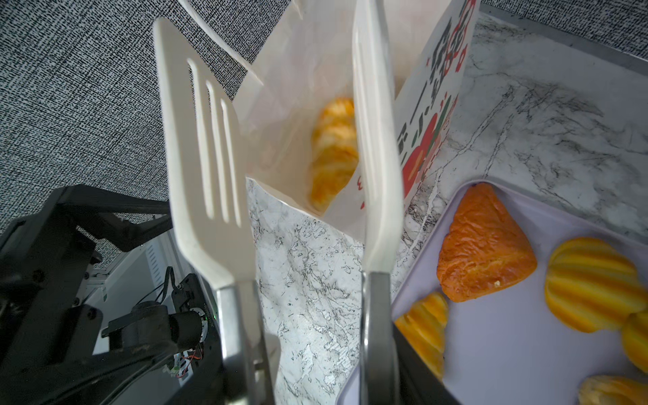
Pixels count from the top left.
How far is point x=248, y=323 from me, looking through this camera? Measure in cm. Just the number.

6.8

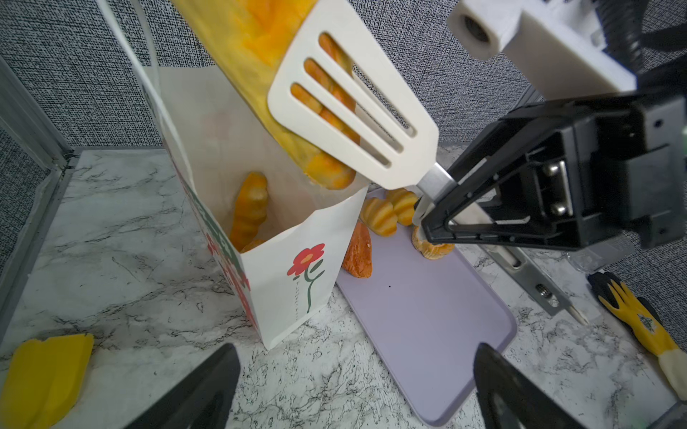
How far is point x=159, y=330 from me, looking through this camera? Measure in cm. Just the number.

32.9

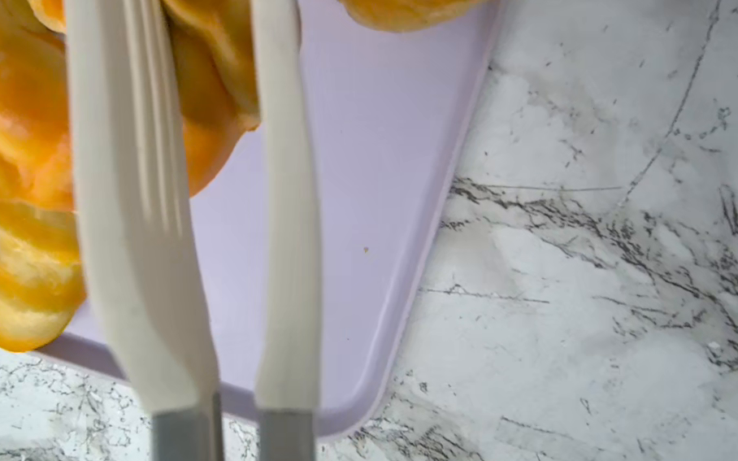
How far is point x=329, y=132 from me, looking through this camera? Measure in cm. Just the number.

23.6

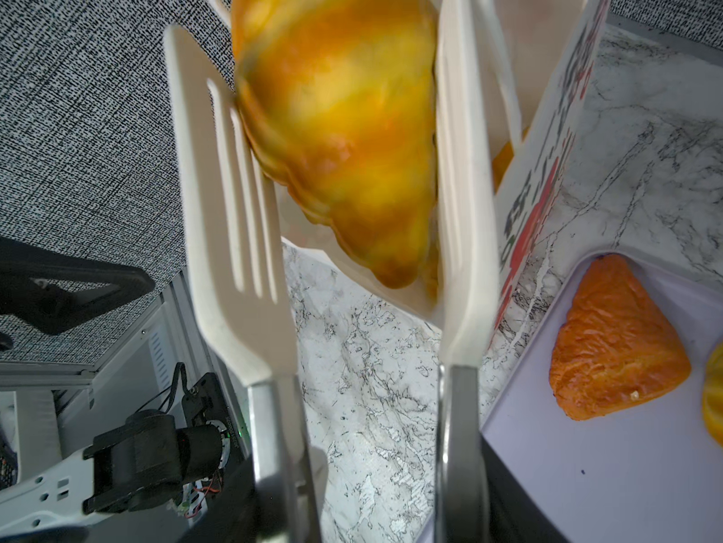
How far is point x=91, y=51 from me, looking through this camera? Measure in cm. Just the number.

35.5

